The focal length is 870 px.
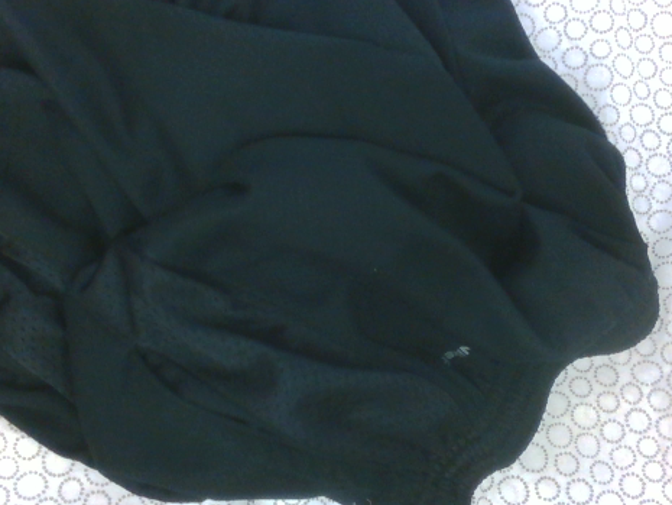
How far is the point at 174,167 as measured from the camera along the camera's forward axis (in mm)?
454

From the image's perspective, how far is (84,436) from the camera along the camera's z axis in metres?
0.443

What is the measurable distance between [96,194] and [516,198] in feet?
0.715

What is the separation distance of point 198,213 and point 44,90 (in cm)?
10.8

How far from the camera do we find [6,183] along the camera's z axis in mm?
461

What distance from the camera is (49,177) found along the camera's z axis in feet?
1.520

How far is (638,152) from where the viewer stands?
1.602 feet

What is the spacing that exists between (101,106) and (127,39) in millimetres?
38

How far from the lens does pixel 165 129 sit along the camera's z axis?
0.453 metres

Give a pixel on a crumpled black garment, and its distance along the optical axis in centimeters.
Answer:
(230, 223), 43.6 centimeters

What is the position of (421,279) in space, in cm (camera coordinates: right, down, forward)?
(4.2, 1.4, 43.8)

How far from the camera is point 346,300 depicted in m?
0.444

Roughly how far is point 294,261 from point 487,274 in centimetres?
9.5

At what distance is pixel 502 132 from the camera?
456 mm

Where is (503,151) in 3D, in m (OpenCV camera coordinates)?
(0.086, -0.052, 0.453)
